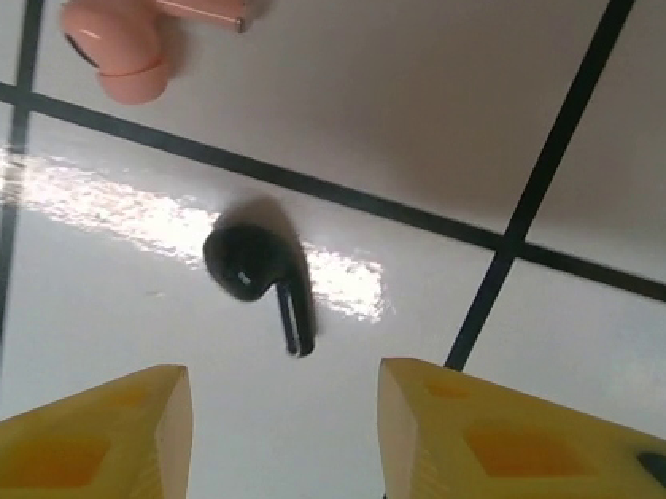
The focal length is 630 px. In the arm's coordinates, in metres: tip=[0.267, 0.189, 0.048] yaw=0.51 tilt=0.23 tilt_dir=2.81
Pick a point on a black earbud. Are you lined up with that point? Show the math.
Black earbud: pixel (263, 272)
Spot straight below the gripper: (307, 280)
Gap right in the image ≈ -0.009 m
Gap up in the image ≈ 0.005 m
Image right, in the arm's axes = (cos(yaw), sin(yaw)) = (cos(0.51), sin(0.51)) = (0.873, 0.488)
Image up, in the arm's axes = (-sin(yaw), cos(yaw)) = (-0.488, 0.873)
Move = gap right × image right + gap up × image up = -0.009 × (0.873, 0.488) + 0.005 × (-0.488, 0.873) = (-0.010, 0.000) m
New position = tip + move = (0.267, 0.189) + (-0.010, 0.000) = (0.257, 0.189) m
Distance to move = √((-0.010)² + 0.000²) = 0.010 m
Lined up (within 0.02 m)? 0.010 < 0.02, so yes
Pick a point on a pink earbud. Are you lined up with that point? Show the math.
Pink earbud: pixel (143, 37)
Spot straight below the gripper: (307, 280)
Gap right in the image ≈ -0.027 m
Gap up in the image ≈ 0.050 m
Image right, in the arm's axes = (cos(yaw), sin(yaw)) = (cos(0.51), sin(0.51)) = (0.873, 0.488)
Image up, in the arm's axes = (-sin(yaw), cos(yaw)) = (-0.488, 0.873)
Move = gap right × image right + gap up × image up = -0.027 × (0.873, 0.488) + 0.050 × (-0.488, 0.873) = (-0.048, 0.030) m
New position = tip + move = (0.267, 0.189) + (-0.048, 0.030) = (0.219, 0.219) m
Distance to move = √((-0.048)² + 0.030²) = 0.057 m
Lined up (within 0.02 m)? 0.057 ≥ 0.02, so no
